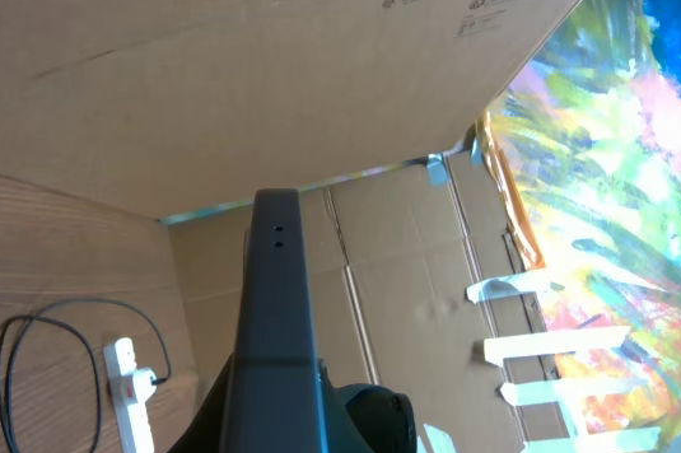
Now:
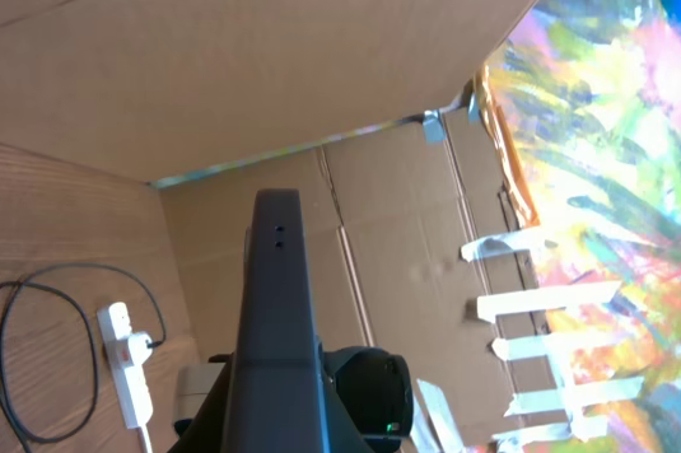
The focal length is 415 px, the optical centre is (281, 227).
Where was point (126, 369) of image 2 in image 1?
[129, 406]
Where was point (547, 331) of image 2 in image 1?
[557, 376]
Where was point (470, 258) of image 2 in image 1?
[476, 300]
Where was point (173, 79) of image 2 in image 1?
[188, 124]
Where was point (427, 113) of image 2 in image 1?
[430, 156]
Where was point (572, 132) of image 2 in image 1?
[573, 177]
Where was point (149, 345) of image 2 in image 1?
[153, 382]
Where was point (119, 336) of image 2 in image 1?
[123, 372]
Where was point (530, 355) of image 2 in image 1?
[540, 401]
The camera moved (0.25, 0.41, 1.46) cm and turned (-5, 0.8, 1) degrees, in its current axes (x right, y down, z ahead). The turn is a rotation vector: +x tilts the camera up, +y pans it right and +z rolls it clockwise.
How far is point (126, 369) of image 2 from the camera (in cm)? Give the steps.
In image 1: (129, 406)
Lens distortion: small
With the camera's turn undone = (129, 406) rotated by (5, -0.8, -1) degrees = (130, 368)
Parallax in x = 130 - 126 = 4 px, too small to triangulate
Depth ≈ 67.8 cm
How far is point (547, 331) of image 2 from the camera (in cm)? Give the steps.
In image 1: (557, 376)
Lens distortion: small
With the camera's turn undone = (557, 376) rotated by (5, -0.8, -1) degrees = (544, 331)
Parallax in x = 544 - 547 = -3 px, too small to triangulate
Depth ≈ 97.7 cm
